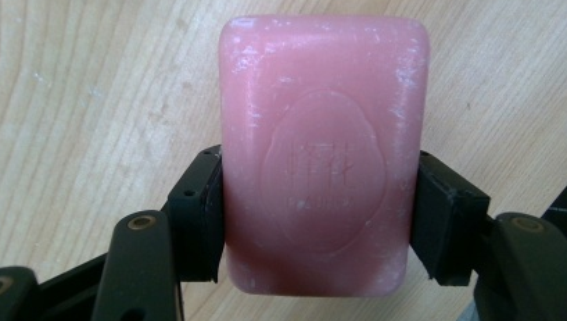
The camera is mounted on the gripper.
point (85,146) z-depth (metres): 0.13
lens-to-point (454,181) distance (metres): 0.07
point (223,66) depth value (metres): 0.07
